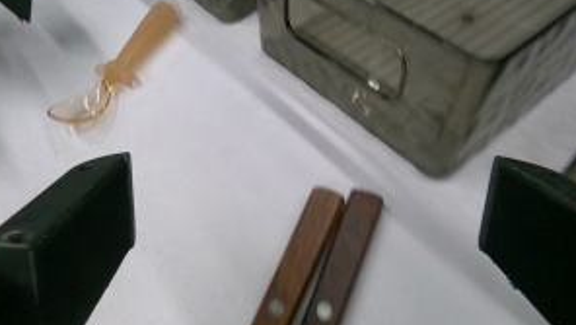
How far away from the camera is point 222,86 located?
26.4cm

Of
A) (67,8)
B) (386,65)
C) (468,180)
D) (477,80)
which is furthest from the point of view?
(67,8)

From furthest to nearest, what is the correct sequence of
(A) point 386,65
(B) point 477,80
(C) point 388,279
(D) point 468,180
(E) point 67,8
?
(E) point 67,8 → (A) point 386,65 → (D) point 468,180 → (C) point 388,279 → (B) point 477,80

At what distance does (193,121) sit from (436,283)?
0.153m

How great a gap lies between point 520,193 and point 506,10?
26.6 cm

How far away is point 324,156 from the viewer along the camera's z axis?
0.228 metres

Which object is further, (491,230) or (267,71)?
(267,71)

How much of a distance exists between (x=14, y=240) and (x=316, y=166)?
17.3cm

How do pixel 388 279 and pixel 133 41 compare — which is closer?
pixel 388 279

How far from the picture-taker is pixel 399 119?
0.692 ft

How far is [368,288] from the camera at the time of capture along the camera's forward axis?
0.607 feet

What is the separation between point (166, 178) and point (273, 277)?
8.3 cm

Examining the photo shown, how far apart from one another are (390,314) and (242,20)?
22.3cm

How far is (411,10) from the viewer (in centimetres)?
30.5

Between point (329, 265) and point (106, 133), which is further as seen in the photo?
point (106, 133)

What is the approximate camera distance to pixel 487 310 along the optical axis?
0.178 m

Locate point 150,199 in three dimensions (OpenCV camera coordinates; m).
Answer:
(-0.071, 0.019, 0.215)

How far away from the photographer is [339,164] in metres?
0.224

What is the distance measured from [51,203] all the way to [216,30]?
9.98 inches

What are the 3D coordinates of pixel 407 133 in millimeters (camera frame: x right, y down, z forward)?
(59, -15, 211)

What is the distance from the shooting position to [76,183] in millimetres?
76

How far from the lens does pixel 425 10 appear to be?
304 millimetres

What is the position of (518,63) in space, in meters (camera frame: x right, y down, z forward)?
(0.091, -0.039, 0.170)
